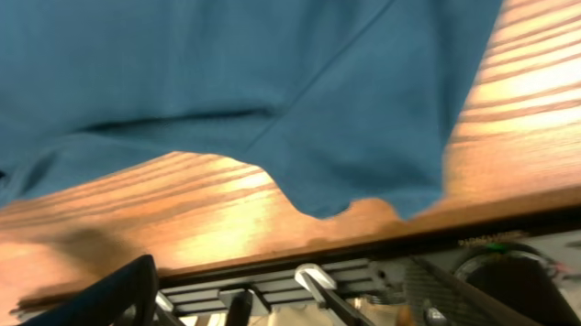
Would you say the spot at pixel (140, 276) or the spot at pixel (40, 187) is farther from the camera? Looks like the spot at pixel (40, 187).
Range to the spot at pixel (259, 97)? 8.5 inches.
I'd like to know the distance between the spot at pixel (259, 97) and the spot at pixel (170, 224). Roughly 7.1 inches.
